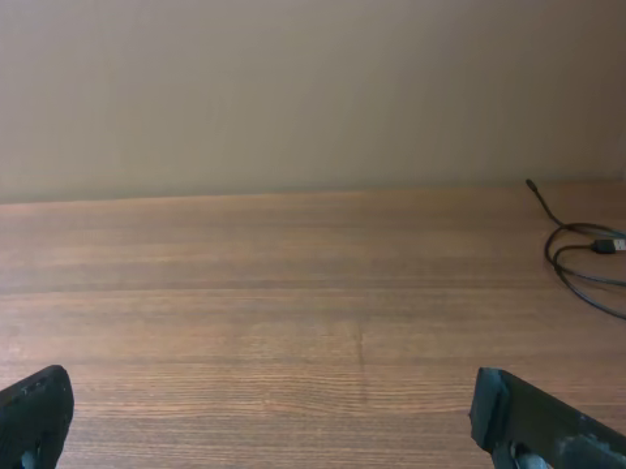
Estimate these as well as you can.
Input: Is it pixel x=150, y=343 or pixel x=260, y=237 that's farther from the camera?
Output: Pixel x=260, y=237
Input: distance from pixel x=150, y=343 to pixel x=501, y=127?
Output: Approx. 54.8cm
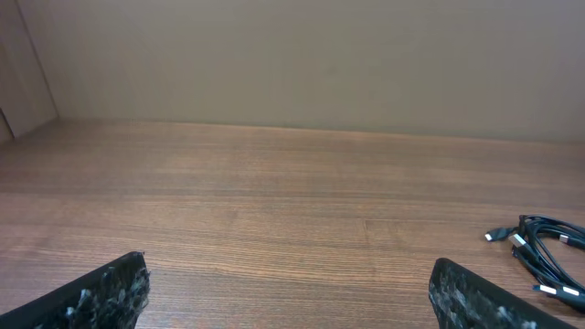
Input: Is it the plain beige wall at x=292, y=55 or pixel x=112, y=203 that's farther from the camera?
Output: The plain beige wall at x=292, y=55
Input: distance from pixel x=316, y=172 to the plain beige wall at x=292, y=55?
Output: Approx. 24.2cm
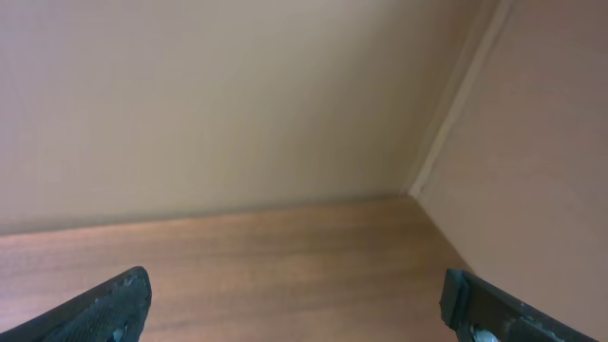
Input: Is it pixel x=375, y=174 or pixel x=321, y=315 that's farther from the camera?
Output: Pixel x=375, y=174
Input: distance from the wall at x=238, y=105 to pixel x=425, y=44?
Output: Approx. 36.7cm
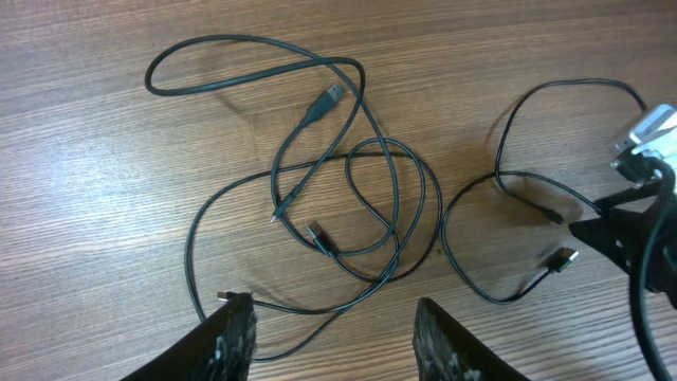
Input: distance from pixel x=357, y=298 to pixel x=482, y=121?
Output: Approx. 21.0cm
